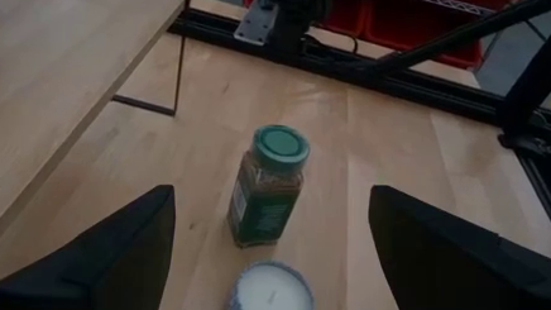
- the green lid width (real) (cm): 4.4
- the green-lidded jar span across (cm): 5.0
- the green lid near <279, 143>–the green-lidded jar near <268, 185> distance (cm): 3.4
